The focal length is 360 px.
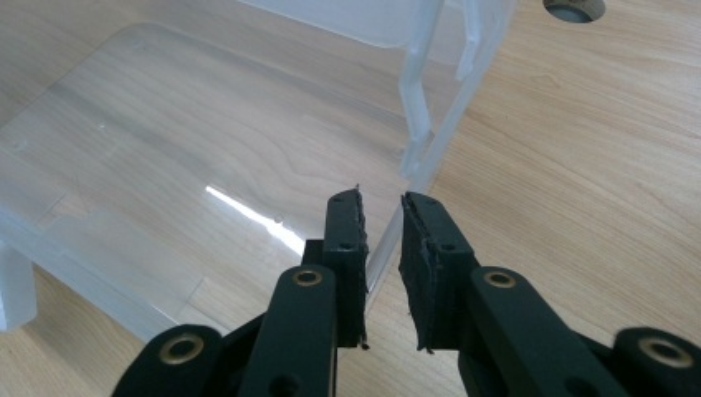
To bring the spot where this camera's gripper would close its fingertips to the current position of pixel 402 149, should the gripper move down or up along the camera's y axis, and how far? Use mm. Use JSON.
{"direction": "up", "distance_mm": 42}

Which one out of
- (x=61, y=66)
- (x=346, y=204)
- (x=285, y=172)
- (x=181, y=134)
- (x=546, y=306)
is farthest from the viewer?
(x=61, y=66)

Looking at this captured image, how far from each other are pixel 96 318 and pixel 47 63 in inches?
9.50

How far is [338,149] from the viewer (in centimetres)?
24.6

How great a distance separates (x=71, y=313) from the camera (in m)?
0.204

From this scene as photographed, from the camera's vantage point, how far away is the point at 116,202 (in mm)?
236

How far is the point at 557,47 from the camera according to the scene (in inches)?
11.14

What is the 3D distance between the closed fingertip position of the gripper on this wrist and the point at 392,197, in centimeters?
11.7

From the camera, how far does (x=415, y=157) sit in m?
0.240

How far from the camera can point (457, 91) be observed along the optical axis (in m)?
0.267

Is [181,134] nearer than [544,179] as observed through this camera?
No

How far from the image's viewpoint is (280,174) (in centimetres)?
23.9

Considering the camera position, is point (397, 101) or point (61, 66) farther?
point (61, 66)

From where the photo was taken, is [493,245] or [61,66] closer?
[493,245]

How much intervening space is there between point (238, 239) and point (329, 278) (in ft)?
0.526

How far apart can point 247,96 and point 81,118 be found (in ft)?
0.420

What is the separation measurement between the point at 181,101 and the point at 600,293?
0.306 metres

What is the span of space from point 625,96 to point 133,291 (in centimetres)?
35.3

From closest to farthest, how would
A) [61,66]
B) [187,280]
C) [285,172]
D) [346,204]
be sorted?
[346,204], [187,280], [285,172], [61,66]

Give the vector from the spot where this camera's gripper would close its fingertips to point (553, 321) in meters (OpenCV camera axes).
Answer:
(0.024, 0.012, -0.054)

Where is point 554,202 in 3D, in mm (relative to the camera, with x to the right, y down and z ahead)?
(127, 2, 220)

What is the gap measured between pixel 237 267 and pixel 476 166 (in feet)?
0.538

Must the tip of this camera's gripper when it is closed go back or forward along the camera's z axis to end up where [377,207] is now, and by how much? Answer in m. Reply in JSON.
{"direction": "forward", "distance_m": 0.112}

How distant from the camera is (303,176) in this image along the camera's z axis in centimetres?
23.8

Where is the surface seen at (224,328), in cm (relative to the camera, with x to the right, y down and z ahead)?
(-6.8, 7.0, 19.5)

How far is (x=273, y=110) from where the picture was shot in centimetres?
26.6

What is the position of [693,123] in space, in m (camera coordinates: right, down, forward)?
(0.234, -0.052, 0.243)
